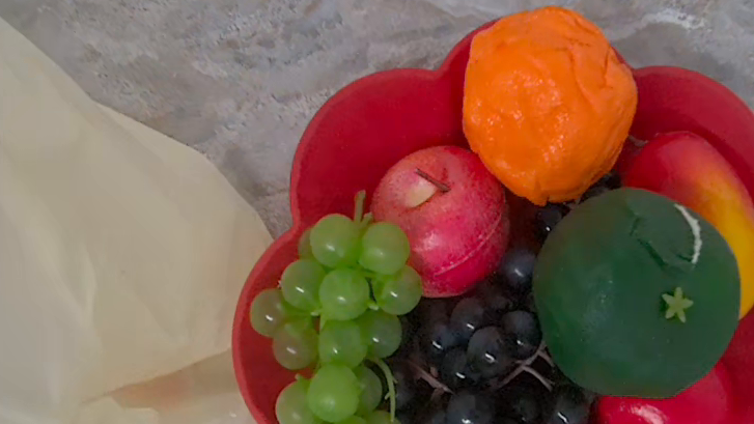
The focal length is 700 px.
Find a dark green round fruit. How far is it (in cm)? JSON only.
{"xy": [637, 265], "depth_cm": 24.1}
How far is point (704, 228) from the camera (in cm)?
24.7
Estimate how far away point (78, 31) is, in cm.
34.5
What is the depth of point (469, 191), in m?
0.29
